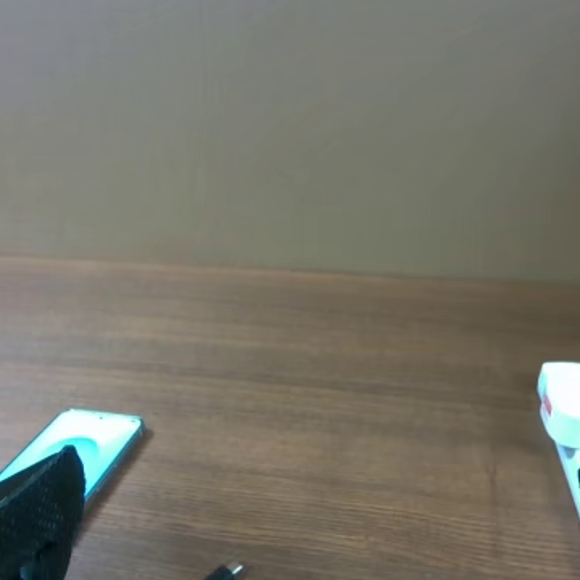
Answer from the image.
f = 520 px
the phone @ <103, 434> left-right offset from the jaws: 16 cm left.
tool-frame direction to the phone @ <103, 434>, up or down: Down.
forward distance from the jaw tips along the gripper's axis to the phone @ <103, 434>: 22 cm.
